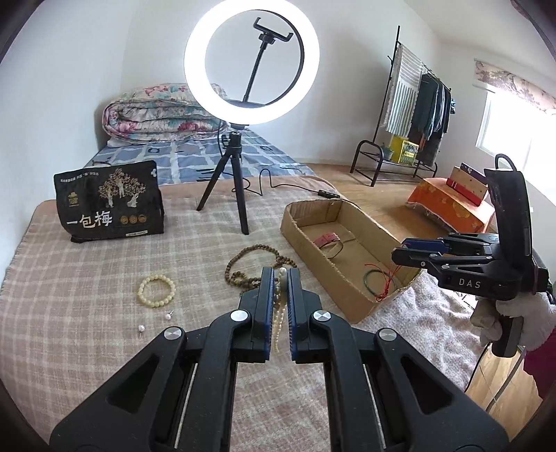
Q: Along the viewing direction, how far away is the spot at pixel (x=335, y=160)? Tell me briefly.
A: Along the camera's viewing axis, the spot at pixel (x=335, y=160) is 2204 millimeters out.
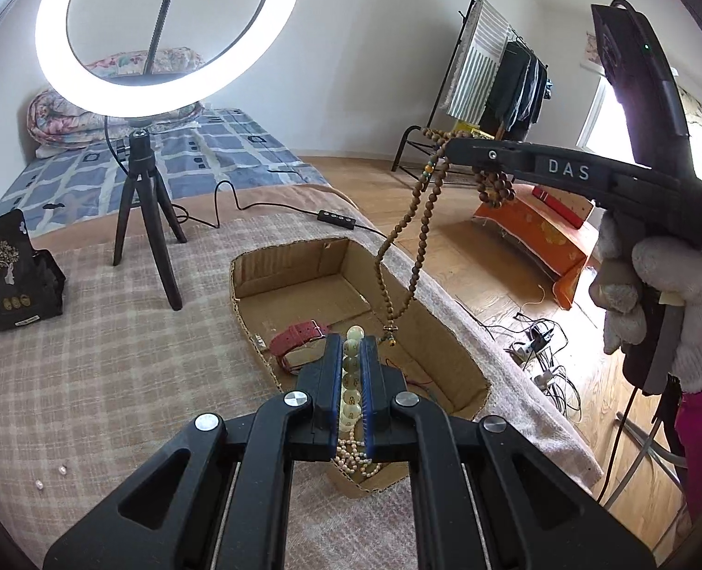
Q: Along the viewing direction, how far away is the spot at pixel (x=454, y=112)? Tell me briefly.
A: Along the camera's viewing axis, the spot at pixel (x=454, y=112) is 1573 millimeters out.
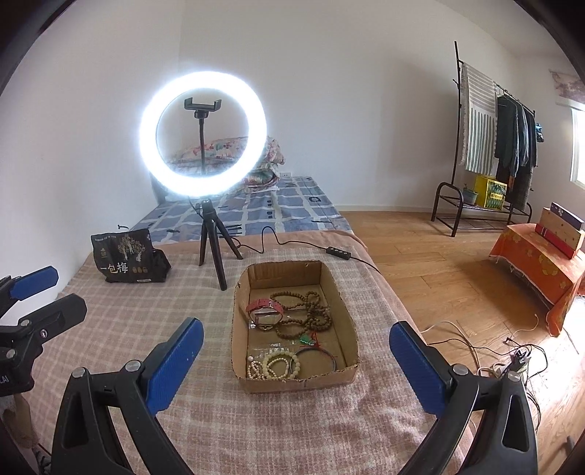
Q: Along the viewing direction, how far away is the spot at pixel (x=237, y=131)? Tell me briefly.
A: Along the camera's viewing axis, the spot at pixel (x=237, y=131) is 1442 millimeters out.
